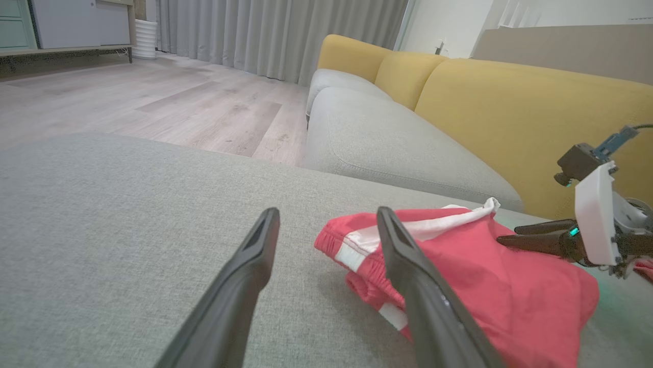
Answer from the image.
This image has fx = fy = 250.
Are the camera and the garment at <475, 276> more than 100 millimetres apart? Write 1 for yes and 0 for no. 1
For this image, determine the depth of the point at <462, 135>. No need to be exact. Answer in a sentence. It's about 1041 millimetres away.
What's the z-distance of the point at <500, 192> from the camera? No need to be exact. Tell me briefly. Roughly 629 millimetres.
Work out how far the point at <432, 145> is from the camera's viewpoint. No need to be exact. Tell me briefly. Around 738 millimetres.
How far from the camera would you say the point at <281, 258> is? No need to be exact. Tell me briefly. Close to 209 millimetres.
